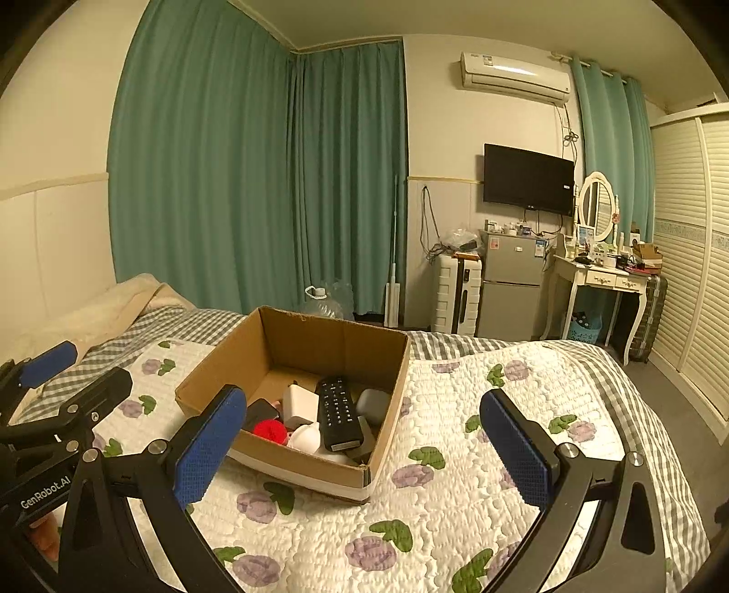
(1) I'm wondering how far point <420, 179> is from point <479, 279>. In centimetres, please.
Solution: 87.4 cm
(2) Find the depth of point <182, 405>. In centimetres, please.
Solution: 23.8 cm
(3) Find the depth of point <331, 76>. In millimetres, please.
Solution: 1785 mm
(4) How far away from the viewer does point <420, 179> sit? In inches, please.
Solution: 74.9 in
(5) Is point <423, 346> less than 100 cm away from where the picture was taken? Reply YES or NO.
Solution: YES
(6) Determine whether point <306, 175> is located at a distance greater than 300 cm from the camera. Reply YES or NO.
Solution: NO
